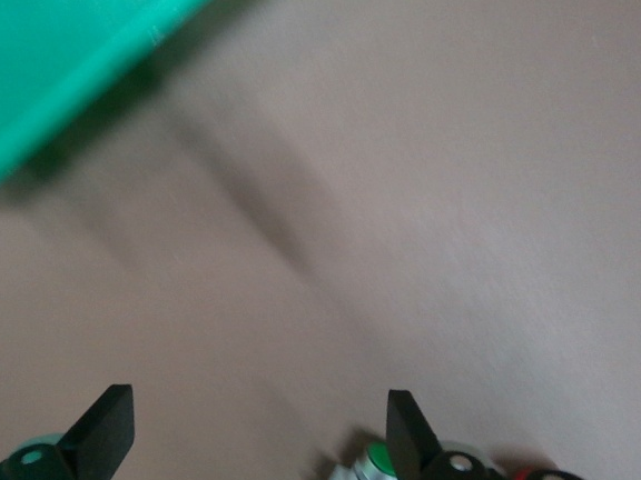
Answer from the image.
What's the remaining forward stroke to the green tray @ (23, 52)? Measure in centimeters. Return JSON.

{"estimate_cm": 6.5}

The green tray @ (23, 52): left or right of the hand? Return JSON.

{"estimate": "left"}

